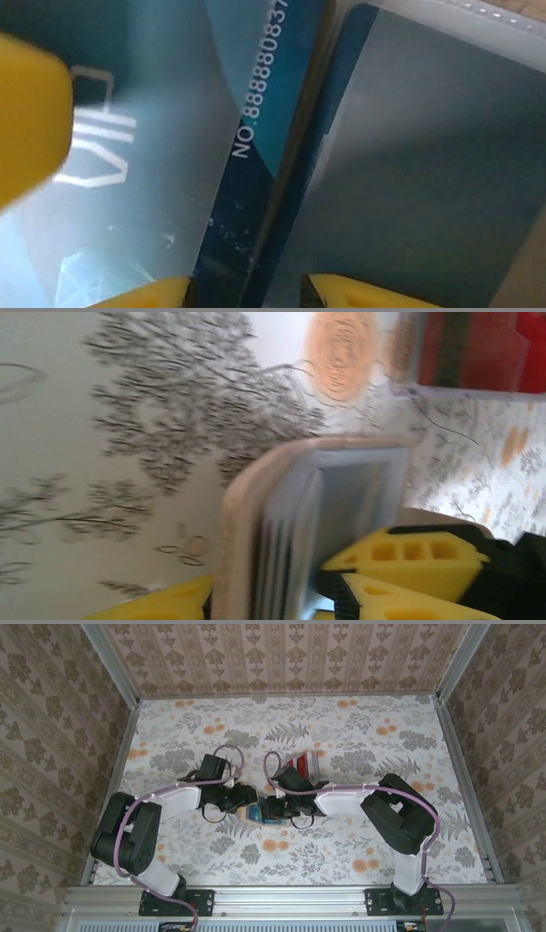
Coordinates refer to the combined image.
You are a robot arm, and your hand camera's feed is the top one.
the blue card at x=149, y=124 ahead of fingertips along the gripper's axis (inches) ... 0.3
side offset from the gripper to the blue card at x=149, y=124 (inches) ... left 0.7
Image vertical correction to aim the fingers at the blue card at x=149, y=124 ... up
